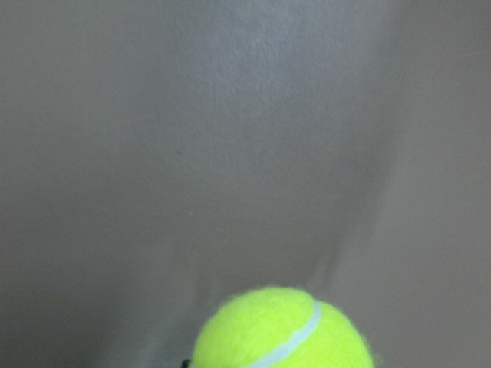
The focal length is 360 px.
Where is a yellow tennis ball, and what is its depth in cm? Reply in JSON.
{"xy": [277, 327], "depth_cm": 11.0}
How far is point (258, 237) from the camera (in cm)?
18.8
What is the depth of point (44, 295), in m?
0.168
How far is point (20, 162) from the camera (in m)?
0.163
